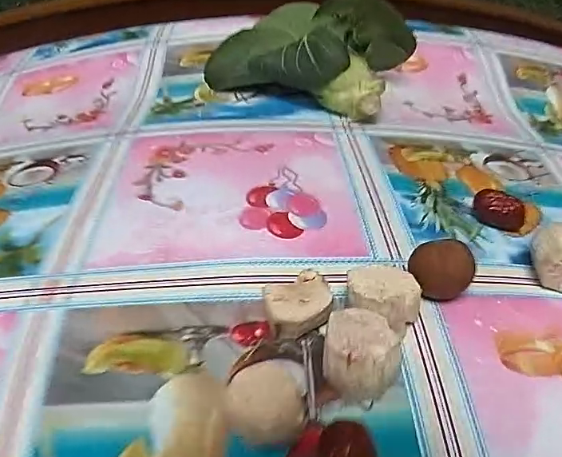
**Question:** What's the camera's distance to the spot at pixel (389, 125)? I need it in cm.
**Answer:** About 34.3 cm

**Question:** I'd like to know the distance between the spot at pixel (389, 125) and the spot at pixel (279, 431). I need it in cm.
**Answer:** About 25.2 cm

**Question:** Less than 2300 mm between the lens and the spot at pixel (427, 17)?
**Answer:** Yes

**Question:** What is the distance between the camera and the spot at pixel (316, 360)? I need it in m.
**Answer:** About 0.169 m

